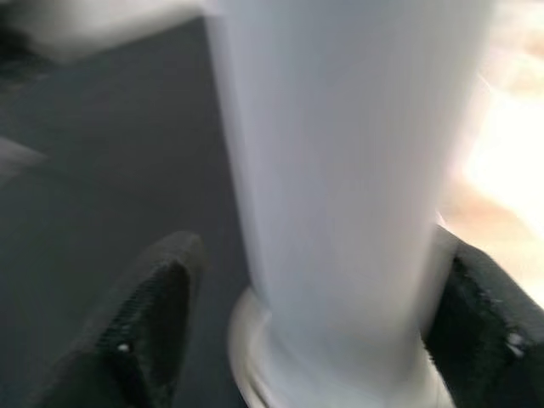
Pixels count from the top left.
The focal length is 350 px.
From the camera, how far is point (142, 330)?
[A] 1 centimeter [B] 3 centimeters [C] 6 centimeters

C

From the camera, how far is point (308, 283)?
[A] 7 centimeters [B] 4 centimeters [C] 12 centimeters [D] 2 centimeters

A

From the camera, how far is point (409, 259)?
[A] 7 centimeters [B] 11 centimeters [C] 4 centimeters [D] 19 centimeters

A

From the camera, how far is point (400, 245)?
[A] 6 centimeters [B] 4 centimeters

A

